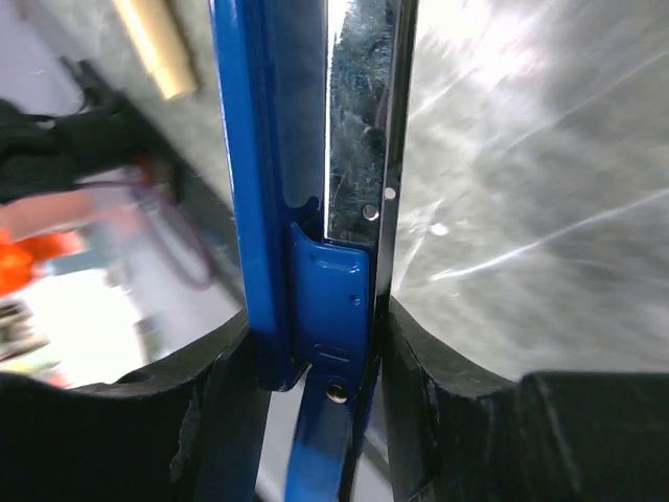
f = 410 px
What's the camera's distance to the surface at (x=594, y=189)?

153mm

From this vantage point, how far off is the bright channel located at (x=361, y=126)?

90mm

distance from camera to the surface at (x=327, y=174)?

96mm

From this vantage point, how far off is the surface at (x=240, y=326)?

105mm

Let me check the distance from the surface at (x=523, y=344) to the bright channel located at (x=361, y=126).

162mm

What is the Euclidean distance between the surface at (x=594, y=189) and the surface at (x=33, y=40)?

705mm

